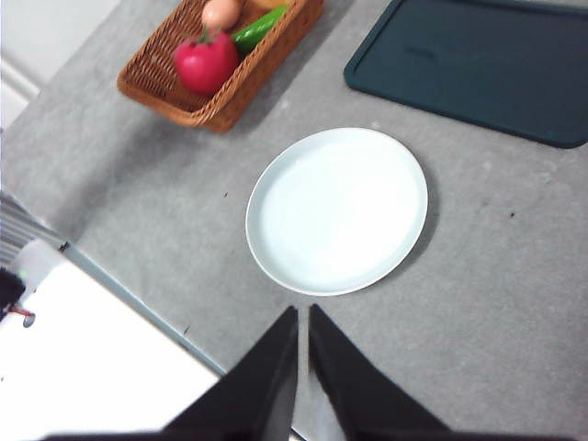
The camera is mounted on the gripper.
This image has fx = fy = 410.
The dark tray — depth? Report lengths in m.
roughly 0.437 metres
0.1 metres: is the white plate wider than that? Answer yes or no.
yes
